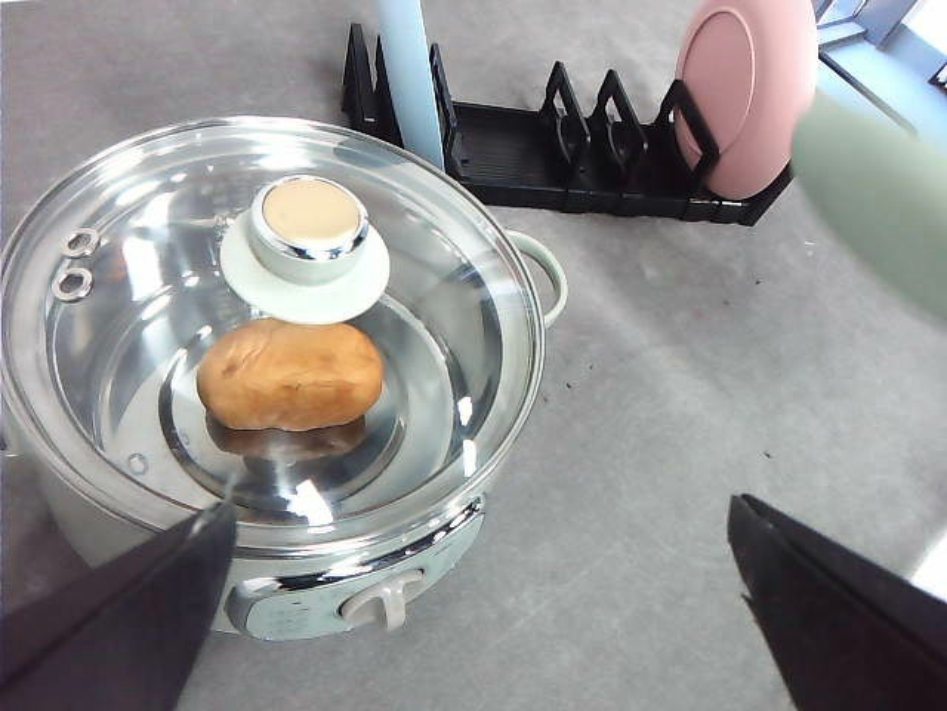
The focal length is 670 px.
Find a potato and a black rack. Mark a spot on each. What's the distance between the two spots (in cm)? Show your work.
Potato: at (274, 374), depth ≈ 34.0 cm
Black rack: at (560, 159), depth ≈ 62.7 cm
Gap in the image plane ≈ 25.8 cm
Depth gap = 62.7 − 34.0 = 28.7 cm
Total distance = √(gap in the image plane² + depth gap²) = √(25.8² + 28.7²) = 38.6 cm
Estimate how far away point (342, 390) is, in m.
0.35
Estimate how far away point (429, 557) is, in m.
0.30
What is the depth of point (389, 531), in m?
0.28
